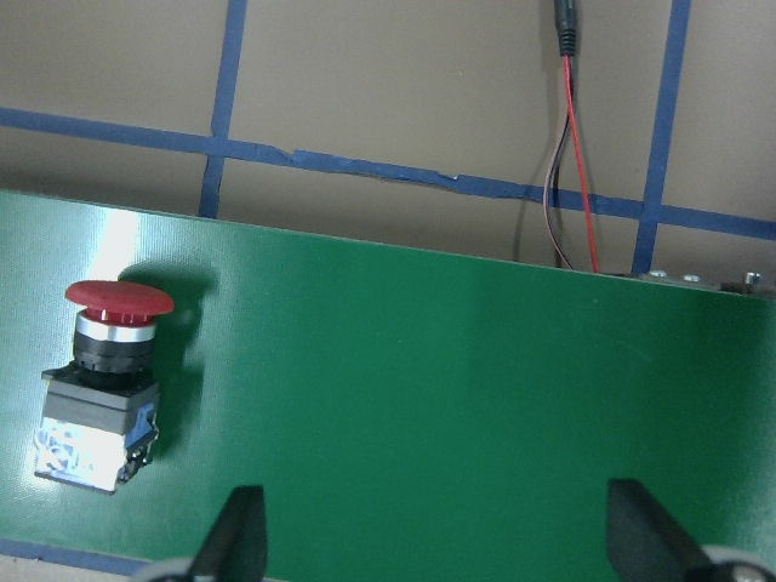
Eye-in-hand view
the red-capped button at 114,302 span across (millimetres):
18
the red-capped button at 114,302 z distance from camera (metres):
0.214
